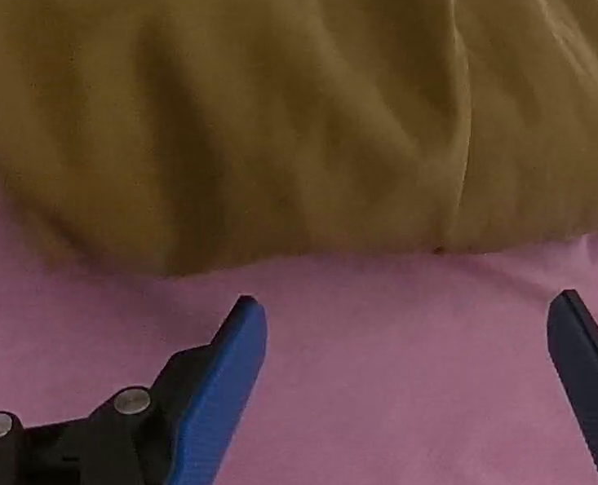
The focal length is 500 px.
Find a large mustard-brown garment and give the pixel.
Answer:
[303, 37]

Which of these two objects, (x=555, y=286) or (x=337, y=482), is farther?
(x=555, y=286)

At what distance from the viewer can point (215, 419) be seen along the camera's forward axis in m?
0.088

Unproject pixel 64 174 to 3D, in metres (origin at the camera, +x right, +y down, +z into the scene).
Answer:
(-0.047, -0.012, 0.092)

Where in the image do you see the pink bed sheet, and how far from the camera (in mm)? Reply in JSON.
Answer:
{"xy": [401, 469], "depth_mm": 128}

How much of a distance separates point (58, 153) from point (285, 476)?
8.7cm

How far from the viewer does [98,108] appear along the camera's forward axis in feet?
0.304

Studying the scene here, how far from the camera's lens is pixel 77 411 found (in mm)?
96

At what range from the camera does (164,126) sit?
0.323ft

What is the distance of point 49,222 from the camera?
0.099 m

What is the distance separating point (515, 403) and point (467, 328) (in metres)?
0.033

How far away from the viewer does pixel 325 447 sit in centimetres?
12.1

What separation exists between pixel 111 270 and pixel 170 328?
0.062 feet

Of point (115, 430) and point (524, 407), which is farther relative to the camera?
point (524, 407)

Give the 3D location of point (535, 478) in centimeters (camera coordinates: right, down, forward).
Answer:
(7.7, 8.5, 14.7)

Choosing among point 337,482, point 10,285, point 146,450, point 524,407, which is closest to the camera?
point 146,450

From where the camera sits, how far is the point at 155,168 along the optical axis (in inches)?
3.91

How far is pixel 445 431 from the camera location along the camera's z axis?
14.0 centimetres
